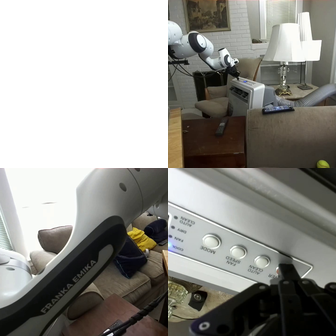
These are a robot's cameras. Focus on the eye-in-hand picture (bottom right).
* **point (295, 183) range from camera:** 13.8cm
* **which farther point (283, 247) or point (293, 188):** point (283, 247)
* **foreground pick, point (179, 282) vs point (324, 194):** point (324, 194)
* **point (210, 327) distance to camera:** 8.4cm
* **sensor-to-point (311, 252) distance:** 15.9cm
* **point (295, 183) / point (311, 252) distance:** 6.3cm
